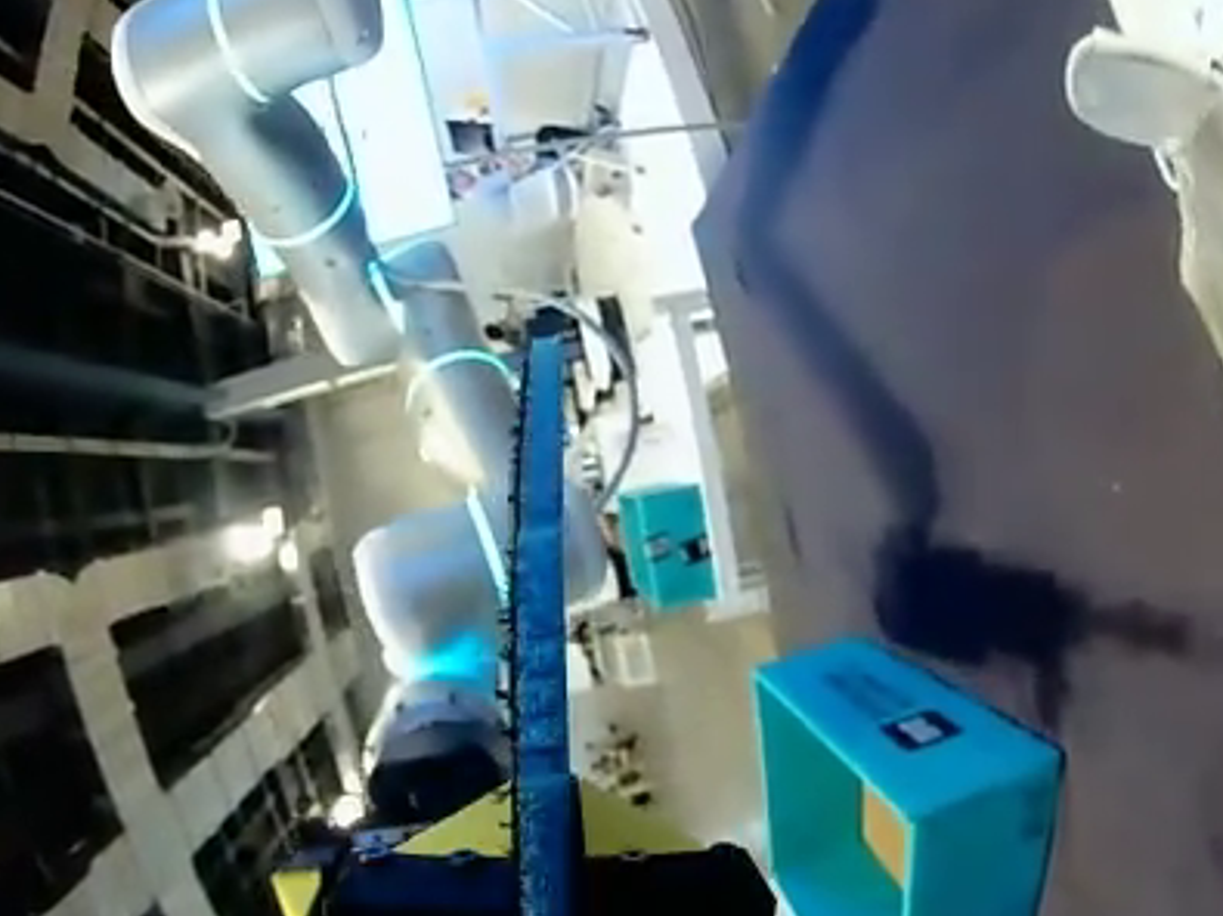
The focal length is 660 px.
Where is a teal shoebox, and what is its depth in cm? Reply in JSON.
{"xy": [664, 521], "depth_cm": 158.2}
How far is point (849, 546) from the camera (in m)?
0.691
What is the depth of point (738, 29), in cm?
184.6
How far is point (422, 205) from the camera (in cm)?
178.9
